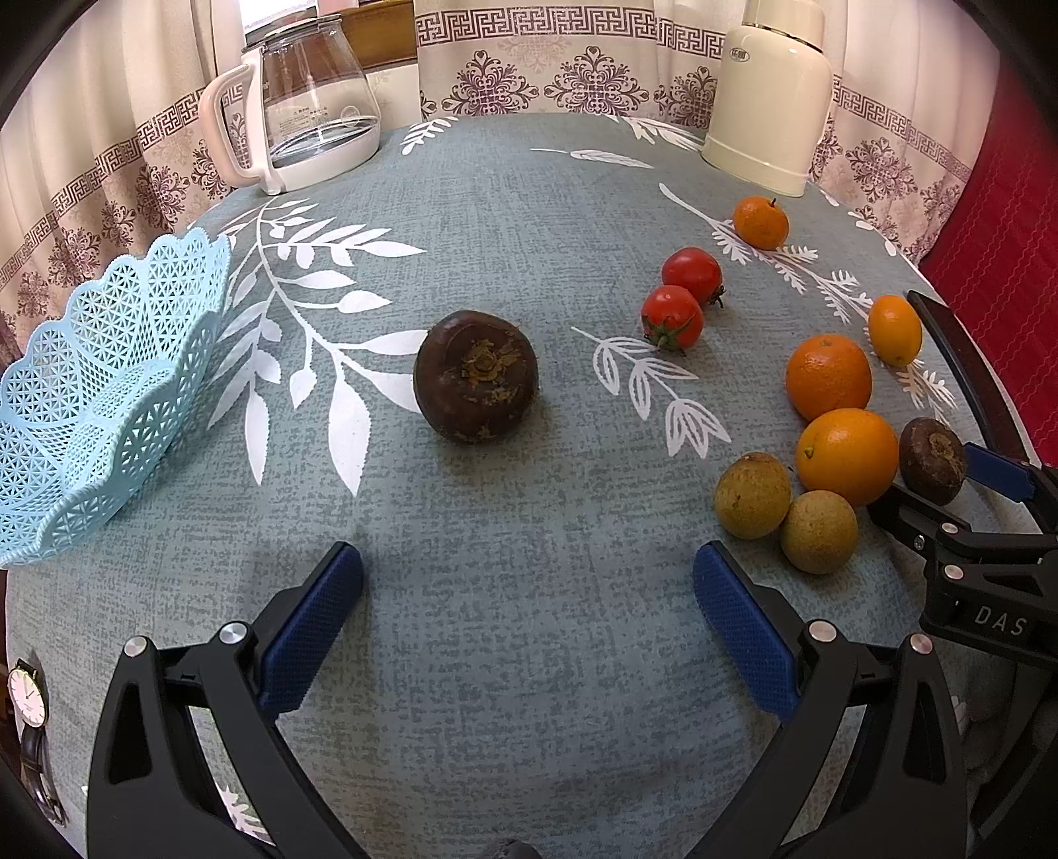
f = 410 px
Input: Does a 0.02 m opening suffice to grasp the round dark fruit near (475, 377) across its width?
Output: no
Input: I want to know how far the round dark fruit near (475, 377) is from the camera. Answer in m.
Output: ~0.124 m
